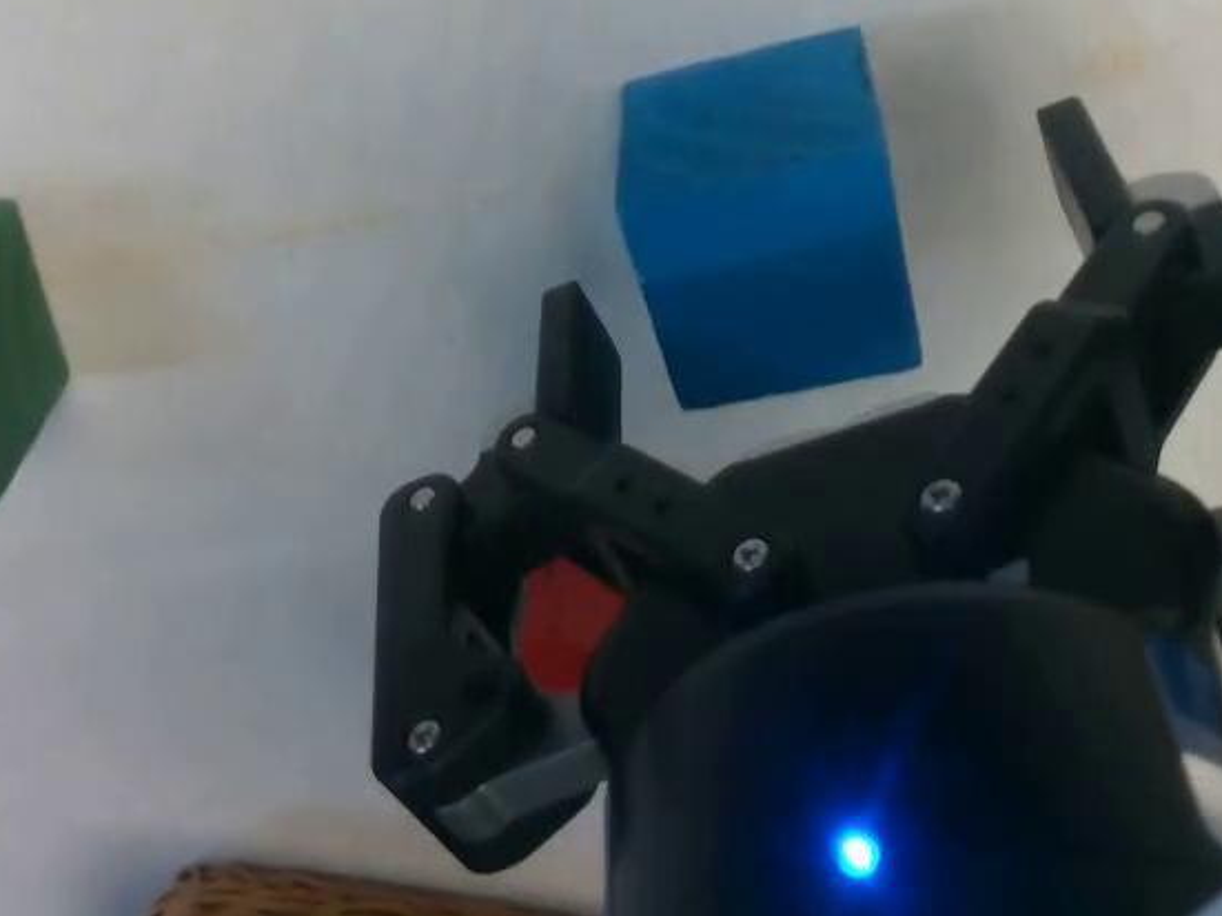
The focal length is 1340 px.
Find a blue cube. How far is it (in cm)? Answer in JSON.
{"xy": [759, 218], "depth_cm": 23.5}
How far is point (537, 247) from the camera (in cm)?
30.1
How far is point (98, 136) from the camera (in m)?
0.28
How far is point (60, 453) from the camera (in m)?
0.34
